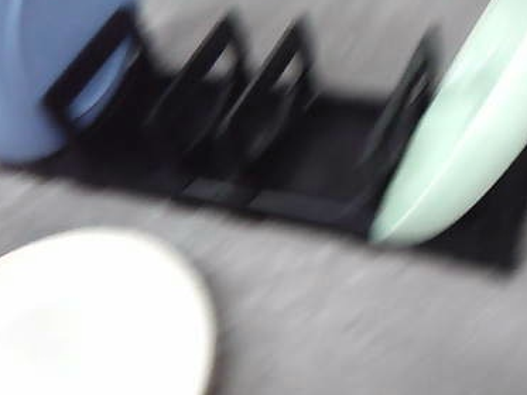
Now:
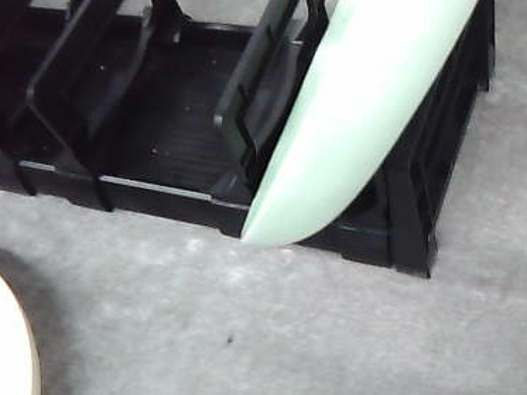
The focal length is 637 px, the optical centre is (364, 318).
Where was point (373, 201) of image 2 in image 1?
[472, 221]
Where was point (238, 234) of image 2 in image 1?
[363, 242]
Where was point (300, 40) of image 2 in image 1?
[418, 104]
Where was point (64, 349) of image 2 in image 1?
[219, 325]
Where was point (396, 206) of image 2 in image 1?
[501, 218]
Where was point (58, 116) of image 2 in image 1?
[240, 146]
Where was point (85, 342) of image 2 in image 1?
[238, 320]
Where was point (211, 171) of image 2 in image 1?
[338, 199]
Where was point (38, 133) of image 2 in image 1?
[203, 164]
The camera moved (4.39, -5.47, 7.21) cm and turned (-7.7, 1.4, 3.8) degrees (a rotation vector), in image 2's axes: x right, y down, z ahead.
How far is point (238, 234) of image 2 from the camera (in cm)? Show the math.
In image 1: (363, 242)
Lens distortion: small
With the camera's turn undone = (363, 242) rotated by (7.7, -1.4, -3.8) degrees = (339, 154)
Disparity in x = 339 - 238 = 101 px
Pixels from centre = 339 - 364 = -25 px
Depth = (focal length * move right - pixels from centre * move ahead) / disparity = (637 * 4.39 - (-25) * 7.21) / 101 = (2796.43 - (-180.25)) / 101 = 2976.68 / 101 = 29.5 cm
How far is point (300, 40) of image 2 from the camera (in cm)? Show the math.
In image 1: (418, 104)
Lens distortion: small
With the camera's turn undone = (418, 104) rotated by (7.7, -1.4, -3.8) degrees = (387, 1)
Disparity in x = 387 - 300 = 87 px
Pixels from centre = 387 - 364 = 23 px
Depth = (focal length * move right - pixels from centre * move ahead) / disparity = (637 * 4.39 - 23 * 7.21) / 87 = (2796.43 - 165.83) / 87 = 2630.6 / 87 = 30.2 cm
